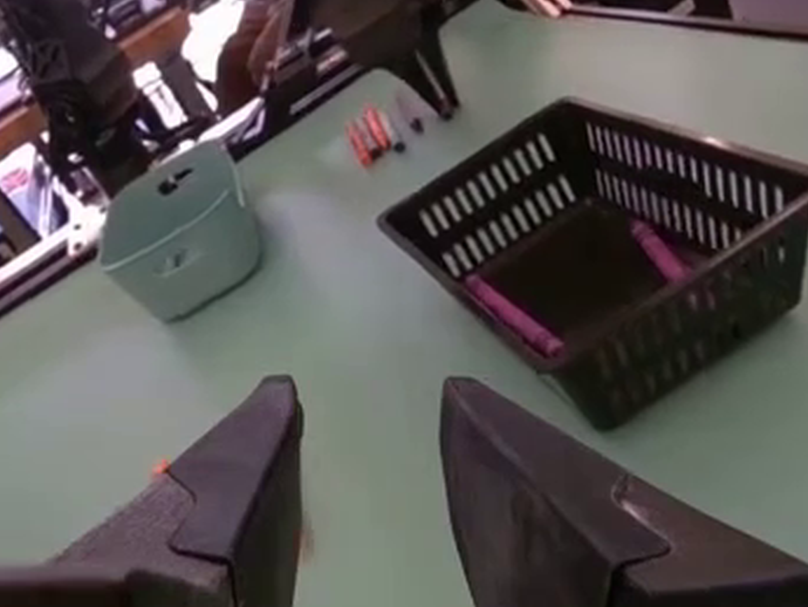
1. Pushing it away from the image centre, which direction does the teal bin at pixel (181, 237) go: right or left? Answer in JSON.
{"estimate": "left"}
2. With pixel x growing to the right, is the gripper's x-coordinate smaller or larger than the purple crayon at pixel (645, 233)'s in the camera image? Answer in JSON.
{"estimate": "smaller"}
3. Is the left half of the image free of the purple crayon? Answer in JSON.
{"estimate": "yes"}
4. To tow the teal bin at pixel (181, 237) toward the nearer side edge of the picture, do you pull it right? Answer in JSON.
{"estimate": "no"}
